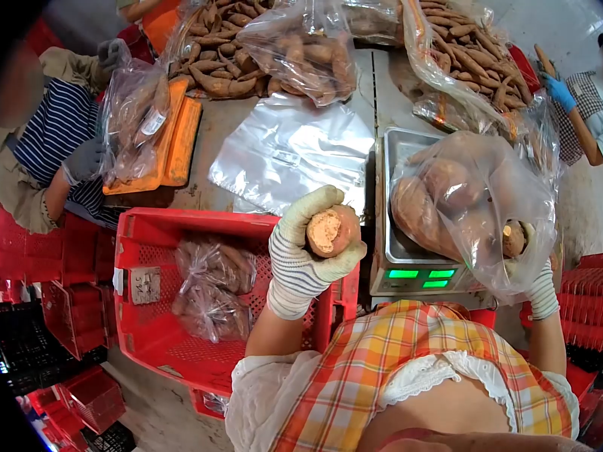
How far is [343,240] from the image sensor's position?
0.639 feet

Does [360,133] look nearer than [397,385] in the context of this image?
No

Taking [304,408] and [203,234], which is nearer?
[304,408]

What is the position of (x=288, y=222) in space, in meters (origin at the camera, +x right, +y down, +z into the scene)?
(-0.011, -0.003, 0.202)

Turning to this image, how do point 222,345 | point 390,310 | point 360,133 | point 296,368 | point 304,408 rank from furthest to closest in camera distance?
point 222,345, point 360,133, point 390,310, point 296,368, point 304,408

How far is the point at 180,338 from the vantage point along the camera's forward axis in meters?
0.616

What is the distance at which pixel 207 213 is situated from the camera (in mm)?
460

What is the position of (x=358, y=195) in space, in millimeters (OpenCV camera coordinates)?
(122, -66, 490)

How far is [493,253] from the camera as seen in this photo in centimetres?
18.6

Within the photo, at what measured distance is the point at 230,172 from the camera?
0.489 m

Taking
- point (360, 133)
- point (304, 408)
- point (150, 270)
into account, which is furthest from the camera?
point (150, 270)

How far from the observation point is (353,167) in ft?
1.593

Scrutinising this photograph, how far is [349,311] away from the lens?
421 millimetres

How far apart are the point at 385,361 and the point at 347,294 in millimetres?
225

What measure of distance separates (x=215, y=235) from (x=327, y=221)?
1.877 feet

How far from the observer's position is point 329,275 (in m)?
0.215

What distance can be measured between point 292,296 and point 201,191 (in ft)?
1.243

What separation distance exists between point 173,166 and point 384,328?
506 millimetres

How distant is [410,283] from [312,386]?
0.987 feet

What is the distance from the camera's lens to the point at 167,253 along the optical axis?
2.309ft

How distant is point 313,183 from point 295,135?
0.422 ft

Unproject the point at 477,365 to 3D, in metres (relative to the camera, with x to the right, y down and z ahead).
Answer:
(0.187, 0.156, 0.161)

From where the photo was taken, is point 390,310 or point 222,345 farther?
point 222,345
